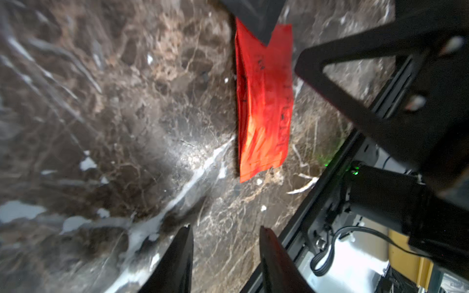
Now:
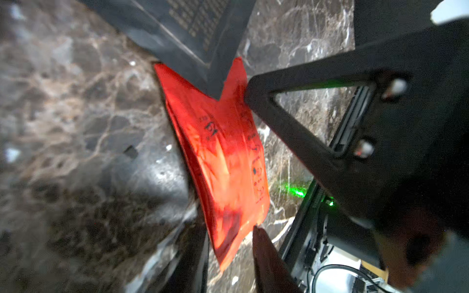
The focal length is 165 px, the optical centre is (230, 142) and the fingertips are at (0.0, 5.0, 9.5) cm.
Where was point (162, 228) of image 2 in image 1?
[217, 139]
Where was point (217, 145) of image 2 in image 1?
[262, 78]
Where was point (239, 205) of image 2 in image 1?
[265, 136]
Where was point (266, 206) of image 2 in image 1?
[284, 155]
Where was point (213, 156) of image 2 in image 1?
[257, 85]
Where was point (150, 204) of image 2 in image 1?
[212, 118]
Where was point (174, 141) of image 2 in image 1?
[230, 76]
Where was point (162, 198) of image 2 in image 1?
[219, 117]
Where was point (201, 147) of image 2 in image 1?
[252, 74]
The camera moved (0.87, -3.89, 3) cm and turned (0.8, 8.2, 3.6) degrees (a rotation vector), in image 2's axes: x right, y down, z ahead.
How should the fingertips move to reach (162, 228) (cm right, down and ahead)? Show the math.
In image 1: (217, 139)
Lens distortion: small
Corrected for the turn = (217, 139) rotated by (-0.8, -8.2, -3.6) degrees = (193, 143)
Parallax in y = 143 - 228 = -85 px
Pixels from centre = 143 - 142 = 1 px
Depth = (focal length · move down - pixels from centre · move ahead) / parallax = (165 · (-3.89) - 1 · 3) / (-85) = (-641.85 - 3) / (-85) = -644.85 / (-85) = 7.6 cm
Right of the camera ≈ -3.1 cm
Down from the camera ≈ 3.7 cm
Offset = (right, down, depth) - fingertips = (-3.1, 3.7, 7.6) - (0.0, 5.0, 9.5) = (-3.1, -1.3, -1.9) cm
Is that point where the fingertips would close? no
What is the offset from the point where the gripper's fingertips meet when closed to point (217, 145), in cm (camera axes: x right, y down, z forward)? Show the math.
In image 1: (262, 78)
Lens distortion: small, but non-square pixels can throw off triangulation
Estimated depth ≈ 8.4 cm
Right of the camera = (x - centre x) · depth / focal length = (217 - 230) · 8.4 / 165 = -0.7 cm
Down from the camera = (y - centre y) · depth / focal length = (145 - 142) · 8.4 / 165 = 0.2 cm
Offset = (right, down, depth) - fingertips = (-0.7, 0.2, 8.4) - (0.0, 5.0, 9.5) = (-0.7, -4.8, -1.1) cm
Is that point where the fingertips would close? no
